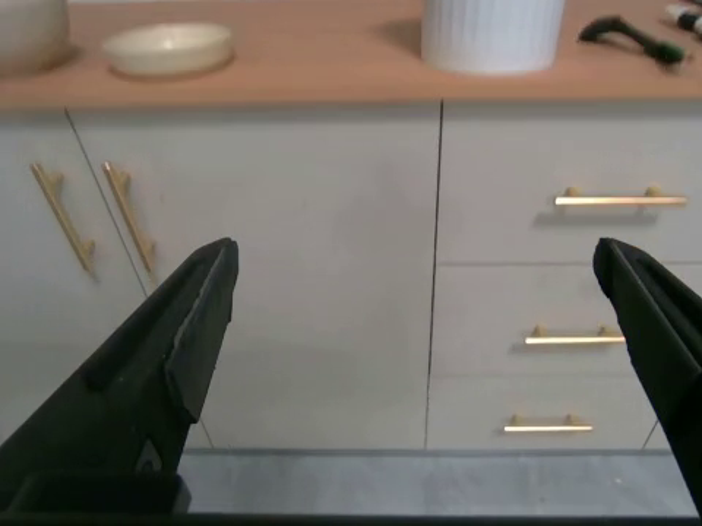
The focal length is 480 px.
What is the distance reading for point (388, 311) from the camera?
634 mm

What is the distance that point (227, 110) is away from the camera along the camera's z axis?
0.479m

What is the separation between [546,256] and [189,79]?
0.438m

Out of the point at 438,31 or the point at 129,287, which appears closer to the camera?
the point at 438,31

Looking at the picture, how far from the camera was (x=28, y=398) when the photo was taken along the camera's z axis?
33.60 inches

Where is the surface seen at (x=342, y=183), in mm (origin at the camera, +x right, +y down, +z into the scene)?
(-7, -86, 522)

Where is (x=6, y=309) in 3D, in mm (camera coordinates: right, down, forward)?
(-487, 65, 711)

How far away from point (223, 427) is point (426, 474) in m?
0.384

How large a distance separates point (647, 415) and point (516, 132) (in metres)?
0.574

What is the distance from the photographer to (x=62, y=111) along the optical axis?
0.498 m

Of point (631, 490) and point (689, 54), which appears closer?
point (689, 54)

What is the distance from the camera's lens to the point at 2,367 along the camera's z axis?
2.634 ft

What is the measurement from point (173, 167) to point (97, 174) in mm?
91

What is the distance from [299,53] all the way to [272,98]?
0.415ft

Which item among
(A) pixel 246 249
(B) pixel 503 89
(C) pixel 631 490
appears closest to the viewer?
(B) pixel 503 89

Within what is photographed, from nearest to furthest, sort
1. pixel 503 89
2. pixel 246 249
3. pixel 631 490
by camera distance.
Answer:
pixel 503 89
pixel 246 249
pixel 631 490

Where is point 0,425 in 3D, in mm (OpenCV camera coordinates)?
(-636, 298, 914)

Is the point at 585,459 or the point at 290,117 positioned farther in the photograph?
the point at 585,459

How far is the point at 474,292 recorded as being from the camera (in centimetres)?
60.1

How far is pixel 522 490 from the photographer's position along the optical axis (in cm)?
84.5

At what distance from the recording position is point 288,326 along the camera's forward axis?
2.209ft

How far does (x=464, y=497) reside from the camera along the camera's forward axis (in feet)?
2.793

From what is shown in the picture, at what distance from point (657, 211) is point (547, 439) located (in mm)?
455
